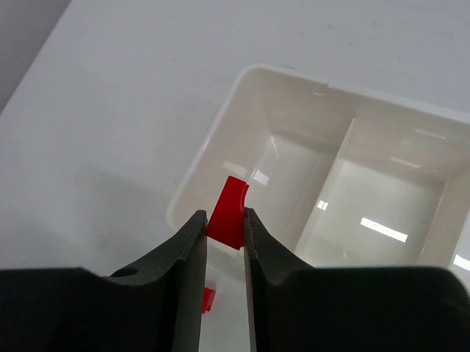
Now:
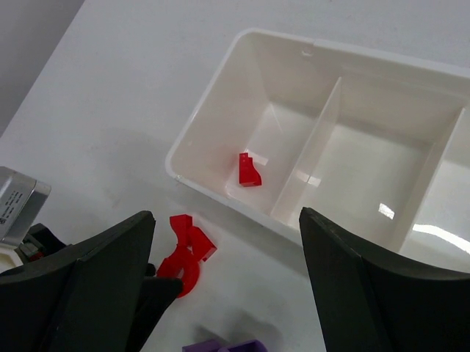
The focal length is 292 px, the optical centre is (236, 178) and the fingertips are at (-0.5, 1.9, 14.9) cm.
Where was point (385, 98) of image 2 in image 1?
[400, 140]
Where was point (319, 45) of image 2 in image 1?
[334, 87]
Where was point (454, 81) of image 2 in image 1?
out of view
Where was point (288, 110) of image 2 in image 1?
[292, 143]
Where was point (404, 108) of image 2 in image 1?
[420, 151]
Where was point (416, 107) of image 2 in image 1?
[434, 151]
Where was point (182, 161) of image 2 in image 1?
[186, 205]
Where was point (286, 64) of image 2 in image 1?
[294, 101]
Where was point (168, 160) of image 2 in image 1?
[172, 204]
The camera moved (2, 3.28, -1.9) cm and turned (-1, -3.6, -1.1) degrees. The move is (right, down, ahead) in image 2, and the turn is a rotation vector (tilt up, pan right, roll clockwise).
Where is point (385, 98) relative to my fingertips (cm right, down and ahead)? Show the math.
Match in image 1: (400, 140)
Lens distortion: small
With the camera's turn undone = (400, 140) rotated by (1, 3.6, 1.1) degrees = (426, 137)
Parallax in x = 426 - 385 = 41 px
Pixels from centre = 426 - 236 = 190 px
Depth = (focal length * move right - pixels from centre * move ahead) / parallax = (292 * 2 - 190 * (-1.9)) / 41 = (584 - (-361)) / 41 = 945 / 41 = 23.0 cm
Right of the camera ~ 11.9 cm
Down from the camera ~ -6.4 cm
Offset = (right, down, depth) - fingertips = (11.9, -6.4, 23.0) - (-0.5, 1.9, 14.9) = (12.4, -8.3, 8.1) cm
Between the fingers? no
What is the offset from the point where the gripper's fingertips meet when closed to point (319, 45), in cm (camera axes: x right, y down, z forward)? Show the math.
Match in image 1: (334, 87)
Lens distortion: small
With the camera's turn undone = (334, 87) rotated by (1, 3.6, 1.1) degrees = (357, 81)
Parallax in x = 357 - 319 = 38 px
Pixels from centre = 357 - 236 = 121 px
Depth = (focal length * move right - pixels from centre * move ahead) / parallax = (292 * 2 - 121 * (-1.9)) / 38 = (584 - (-229.9)) / 38 = 813.9 / 38 = 21.4 cm
Right of the camera = (x - centre x) * depth / focal length = (319 - 236) * 21.4 / 292 = 6.1 cm
Down from the camera = (y - centre y) * depth / focal length = (45 - 178) * 21.4 / 292 = -9.7 cm
Offset = (right, down, depth) - fingertips = (6.1, -9.7, 21.4) - (-0.5, 1.9, 14.9) = (6.6, -11.6, 6.5) cm
Between the fingers? no
